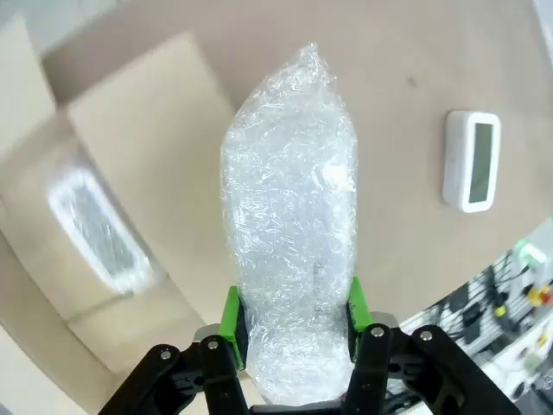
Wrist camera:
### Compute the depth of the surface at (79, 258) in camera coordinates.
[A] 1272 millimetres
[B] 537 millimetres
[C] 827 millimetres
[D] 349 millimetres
[D]

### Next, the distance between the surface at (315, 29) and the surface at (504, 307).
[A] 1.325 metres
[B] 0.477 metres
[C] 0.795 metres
[C]

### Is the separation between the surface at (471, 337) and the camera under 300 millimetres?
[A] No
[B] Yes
[A]

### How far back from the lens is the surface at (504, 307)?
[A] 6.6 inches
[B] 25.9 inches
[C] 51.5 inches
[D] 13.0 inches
[B]

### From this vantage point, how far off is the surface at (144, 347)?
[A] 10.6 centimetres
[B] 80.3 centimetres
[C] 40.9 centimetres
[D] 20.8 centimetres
[C]

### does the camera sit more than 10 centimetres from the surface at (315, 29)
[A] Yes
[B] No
[A]

